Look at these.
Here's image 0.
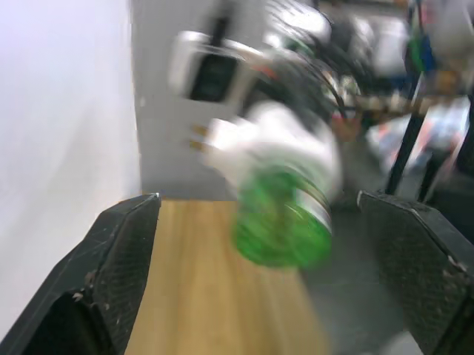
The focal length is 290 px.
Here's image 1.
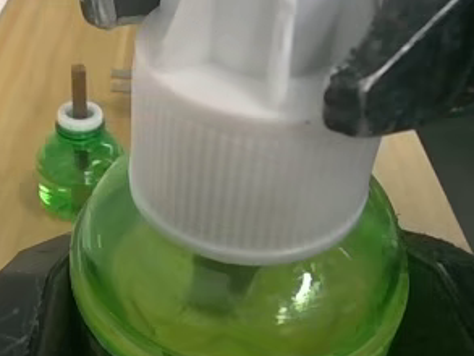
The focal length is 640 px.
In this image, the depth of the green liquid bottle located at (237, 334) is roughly 6.6 cm.
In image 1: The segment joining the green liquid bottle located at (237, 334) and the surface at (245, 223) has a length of 1.3 cm.
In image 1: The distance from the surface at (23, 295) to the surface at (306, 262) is 3.1 cm.
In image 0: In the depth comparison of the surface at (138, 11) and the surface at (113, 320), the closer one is the surface at (113, 320).
